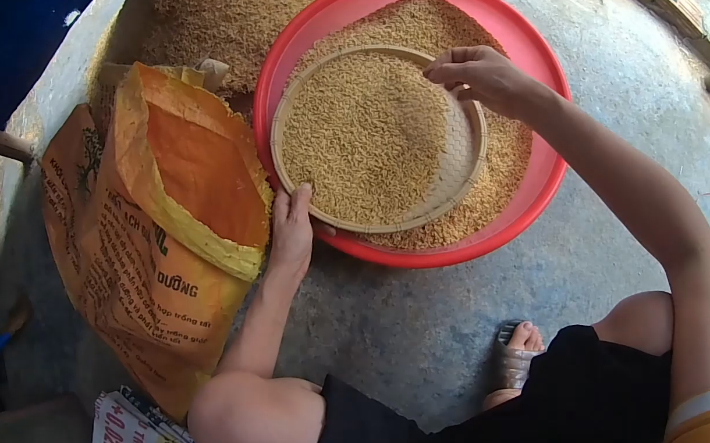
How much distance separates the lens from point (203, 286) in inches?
17.12

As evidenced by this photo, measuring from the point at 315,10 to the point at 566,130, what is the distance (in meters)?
0.41

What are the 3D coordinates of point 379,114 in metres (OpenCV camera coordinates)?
(0.029, -0.138, 0.447)

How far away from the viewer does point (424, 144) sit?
1.409 feet

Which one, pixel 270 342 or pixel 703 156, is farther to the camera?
pixel 703 156

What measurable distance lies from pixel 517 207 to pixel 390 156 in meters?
0.22

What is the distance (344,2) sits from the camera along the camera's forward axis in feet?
1.68

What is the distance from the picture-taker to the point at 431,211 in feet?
1.34

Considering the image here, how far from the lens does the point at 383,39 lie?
50.9cm

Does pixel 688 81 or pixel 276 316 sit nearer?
pixel 276 316

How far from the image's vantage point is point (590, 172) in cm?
27.0

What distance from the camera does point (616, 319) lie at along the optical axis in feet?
0.79

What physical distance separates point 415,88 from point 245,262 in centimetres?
30.6

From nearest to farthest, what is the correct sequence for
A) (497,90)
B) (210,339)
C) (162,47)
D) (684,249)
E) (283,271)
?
(684,249) < (497,90) < (283,271) < (210,339) < (162,47)

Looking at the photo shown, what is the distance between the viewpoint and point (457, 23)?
52.1cm

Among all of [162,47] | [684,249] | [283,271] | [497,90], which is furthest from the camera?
[162,47]

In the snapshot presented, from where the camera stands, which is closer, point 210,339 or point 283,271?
point 283,271

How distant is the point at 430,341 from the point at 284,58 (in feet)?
1.66

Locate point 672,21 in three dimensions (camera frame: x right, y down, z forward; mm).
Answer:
(793, -519, 530)

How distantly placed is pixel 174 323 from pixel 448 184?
420mm

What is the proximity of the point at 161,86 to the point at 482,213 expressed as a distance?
53.0cm

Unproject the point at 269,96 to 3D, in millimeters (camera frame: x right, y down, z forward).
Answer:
(-128, -178, 486)

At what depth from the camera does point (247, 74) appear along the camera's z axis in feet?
1.90
